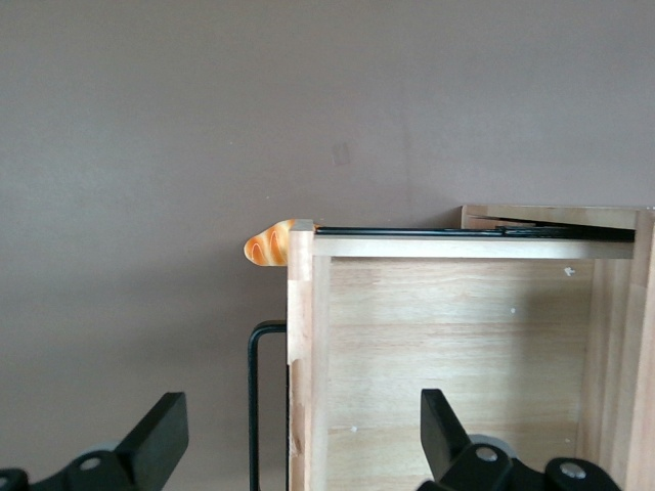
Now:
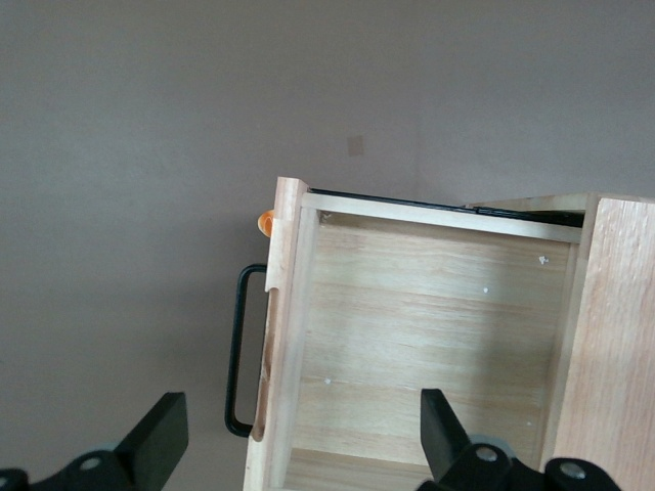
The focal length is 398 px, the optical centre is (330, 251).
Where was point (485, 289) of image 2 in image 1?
[512, 310]
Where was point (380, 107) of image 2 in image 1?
[362, 110]
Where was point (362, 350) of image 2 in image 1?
[388, 391]
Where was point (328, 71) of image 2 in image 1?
[301, 75]
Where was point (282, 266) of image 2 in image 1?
[305, 333]
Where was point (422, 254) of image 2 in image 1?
[442, 280]
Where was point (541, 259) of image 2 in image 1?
[568, 270]
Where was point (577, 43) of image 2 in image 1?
[561, 24]
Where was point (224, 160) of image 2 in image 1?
[197, 184]
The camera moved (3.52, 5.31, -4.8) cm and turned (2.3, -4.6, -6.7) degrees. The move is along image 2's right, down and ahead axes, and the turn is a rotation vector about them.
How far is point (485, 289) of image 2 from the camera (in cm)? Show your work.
In image 1: (512, 310)
Lens distortion: small
Corrected for the turn = (512, 310) rotated by (-2.3, 4.6, 6.7) degrees = (544, 353)
Parallax in y = 353 - 289 = 64 px
Pixels from centre = 353 - 251 = 102 px
Depth = (focal length * move down - pixels from centre * move ahead) / parallax = (398 * 5.31 - 102 * (-4.8)) / 64 = (2113.38 - (-489.6)) / 64 = 2602.98 / 64 = 40.7 cm
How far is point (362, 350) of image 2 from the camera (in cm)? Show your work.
In image 1: (388, 391)
Lens distortion: small
Corrected for the turn = (388, 391) rotated by (-2.3, 4.6, 6.7) degrees = (404, 419)
Parallax in y = 419 - 350 = 69 px
Pixels from centre = 419 - 251 = 168 px
Depth = (focal length * move down - pixels from centre * move ahead) / parallax = (398 * 5.31 - 168 * (-4.8)) / 69 = (2113.38 - (-806.4)) / 69 = 2919.78 / 69 = 42.3 cm
